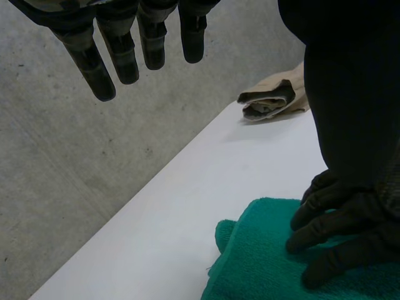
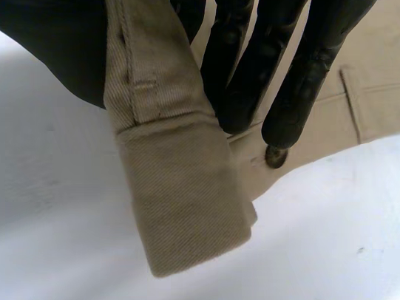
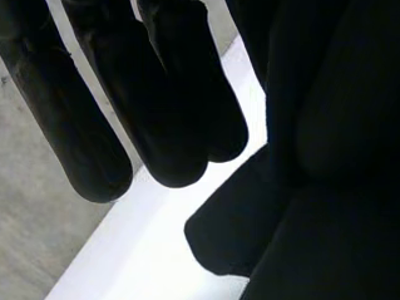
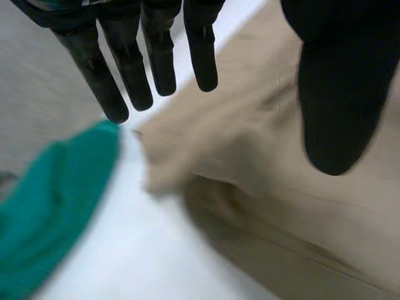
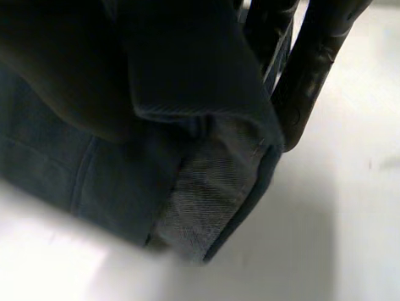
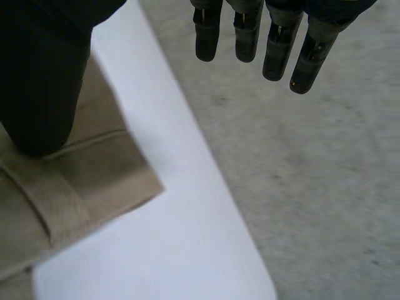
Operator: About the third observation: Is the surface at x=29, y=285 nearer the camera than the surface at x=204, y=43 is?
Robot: No
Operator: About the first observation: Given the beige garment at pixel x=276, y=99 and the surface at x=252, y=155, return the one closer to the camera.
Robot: surface at x=252, y=155
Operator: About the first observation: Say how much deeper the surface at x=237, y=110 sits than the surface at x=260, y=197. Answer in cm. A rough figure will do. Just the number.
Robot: 46
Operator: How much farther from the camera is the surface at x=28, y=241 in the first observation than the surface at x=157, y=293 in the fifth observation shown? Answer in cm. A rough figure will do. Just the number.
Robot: 41
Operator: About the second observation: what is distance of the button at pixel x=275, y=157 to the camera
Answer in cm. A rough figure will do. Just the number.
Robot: 20
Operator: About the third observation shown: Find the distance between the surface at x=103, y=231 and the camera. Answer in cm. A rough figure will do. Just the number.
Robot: 47
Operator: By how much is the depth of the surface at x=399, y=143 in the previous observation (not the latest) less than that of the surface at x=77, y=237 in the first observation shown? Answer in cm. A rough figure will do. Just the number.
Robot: 38
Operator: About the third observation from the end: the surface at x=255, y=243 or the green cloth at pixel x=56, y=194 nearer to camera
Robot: surface at x=255, y=243
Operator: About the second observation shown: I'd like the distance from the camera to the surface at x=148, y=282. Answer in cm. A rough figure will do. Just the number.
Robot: 15
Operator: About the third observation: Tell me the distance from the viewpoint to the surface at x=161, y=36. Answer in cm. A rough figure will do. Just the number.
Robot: 15
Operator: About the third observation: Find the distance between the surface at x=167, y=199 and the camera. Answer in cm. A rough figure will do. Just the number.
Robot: 37
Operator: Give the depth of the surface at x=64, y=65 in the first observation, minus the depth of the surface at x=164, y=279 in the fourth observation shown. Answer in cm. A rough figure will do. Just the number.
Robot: 40
